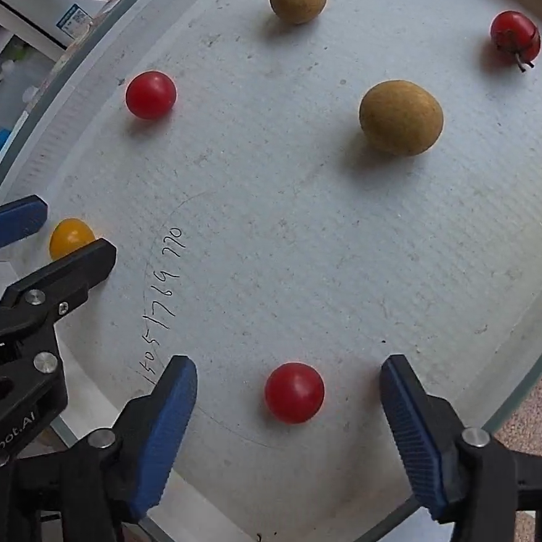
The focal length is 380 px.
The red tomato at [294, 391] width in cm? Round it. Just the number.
2

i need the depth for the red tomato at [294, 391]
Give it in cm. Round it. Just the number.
12

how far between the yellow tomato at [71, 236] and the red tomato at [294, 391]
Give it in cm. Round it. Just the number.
11

